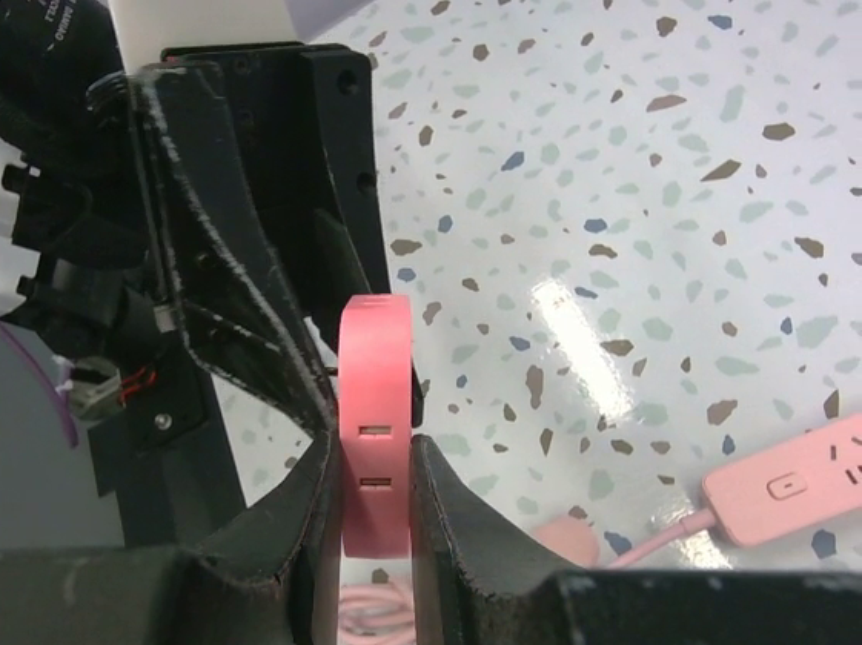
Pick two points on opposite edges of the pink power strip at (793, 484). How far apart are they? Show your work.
Actual size ≈ 4.3 cm
Endpoints: (779, 446), (808, 525)
Size in pixels = √((808 - 779)² + (525 - 446)²) = 84 px
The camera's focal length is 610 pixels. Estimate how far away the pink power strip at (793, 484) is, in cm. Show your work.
Depth = focal length × actual size / size in pixels = 610 × 4.3 / 84 = 31.2 cm
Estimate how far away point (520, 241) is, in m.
0.46
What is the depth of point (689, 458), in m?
0.37
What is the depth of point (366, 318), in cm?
13.7
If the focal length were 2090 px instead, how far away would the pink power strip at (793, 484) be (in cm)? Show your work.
Depth = focal length × actual size / size in pixels = 2090 × 4.3 / 84 = 107.0 cm
